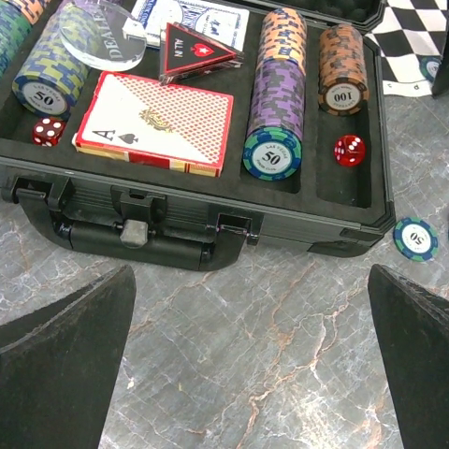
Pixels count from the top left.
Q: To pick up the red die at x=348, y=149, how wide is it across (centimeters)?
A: About 2.3 cm, judging by the image.
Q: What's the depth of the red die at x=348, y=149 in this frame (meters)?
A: Depth: 0.303 m.
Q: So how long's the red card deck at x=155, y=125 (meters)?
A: Around 0.089 m long.
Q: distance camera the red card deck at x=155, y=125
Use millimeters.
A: It's about 259 mm away.
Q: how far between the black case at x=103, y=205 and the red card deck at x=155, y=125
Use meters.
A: Straight line: 0.062 m.
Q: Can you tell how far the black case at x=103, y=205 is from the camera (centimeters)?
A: It's about 26.2 cm away.
